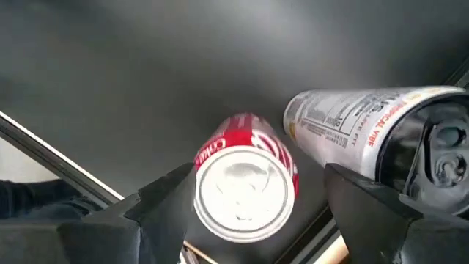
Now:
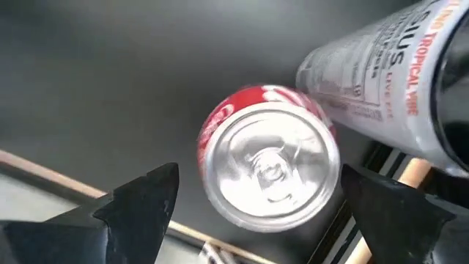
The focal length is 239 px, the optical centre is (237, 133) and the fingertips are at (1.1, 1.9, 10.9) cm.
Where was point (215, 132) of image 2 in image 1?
[207, 159]
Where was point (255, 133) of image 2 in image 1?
[237, 165]
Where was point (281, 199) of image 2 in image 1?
[246, 219]
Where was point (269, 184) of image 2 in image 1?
[240, 205]
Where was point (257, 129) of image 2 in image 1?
[240, 163]
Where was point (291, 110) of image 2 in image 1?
[268, 156]
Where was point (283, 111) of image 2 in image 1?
[262, 155]
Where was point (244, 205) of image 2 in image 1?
[218, 217]
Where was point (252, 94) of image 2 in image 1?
[242, 136]
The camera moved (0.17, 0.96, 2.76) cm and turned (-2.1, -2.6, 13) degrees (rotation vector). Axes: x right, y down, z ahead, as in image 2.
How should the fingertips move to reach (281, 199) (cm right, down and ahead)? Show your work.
Same point in image 1: (246, 219)
Lens distortion: small
Corrected for the turn = (246, 219) rotated by (2.1, 2.6, -13) degrees = (275, 204)
Parallax in x = 275 - 281 = -6 px, too small to triangulate
Depth ≈ 10.1 cm
Right of the camera = (x - centre x) · depth / focal length = (281 - 237) · 10.1 / 239 = 1.9 cm
Down from the camera = (y - centre y) · depth / focal length = (199 - 133) · 10.1 / 239 = 2.8 cm
From the fingertips = (right, down, depth) - fingertips = (1.9, 2.8, 10.1) - (1.1, 1.9, 10.9) = (0.8, 0.9, -0.8) cm
Between the fingers? yes
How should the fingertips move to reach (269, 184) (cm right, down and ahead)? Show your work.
Same point in image 1: (240, 205)
Lens distortion: small
Corrected for the turn = (240, 205) rotated by (2.1, 2.6, -13) degrees = (266, 192)
Parallax in y = 192 - 184 = 8 px, too small to triangulate
Depth ≈ 10.0 cm
Right of the camera = (x - centre x) · depth / focal length = (269 - 237) · 10.0 / 239 = 1.3 cm
Down from the camera = (y - centre y) · depth / focal length = (184 - 133) · 10.0 / 239 = 2.1 cm
From the fingertips = (right, down, depth) - fingertips = (1.3, 2.1, 10.0) - (1.1, 1.9, 10.9) = (0.2, 0.2, -0.9) cm
Between the fingers? yes
